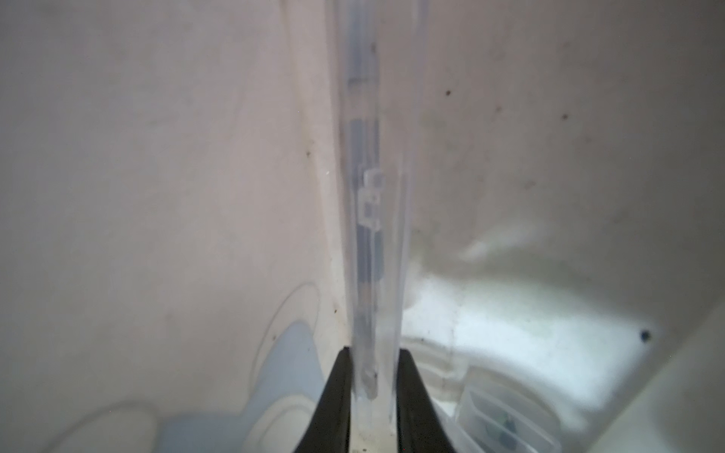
How far is the spot at pixel 454,94 from me, looking through this camera in metres? Answer: 0.068
Quick one: the spot at pixel 648,133 nearer the lens than the spot at pixel 354,369? Answer: Yes.
closer one? the spot at pixel 579,115 / the spot at pixel 355,320 Answer: spot at pixel 579,115
Is it the spot at pixel 662,219 or the spot at pixel 390,379 that's closer to the camera? Answer: spot at pixel 662,219
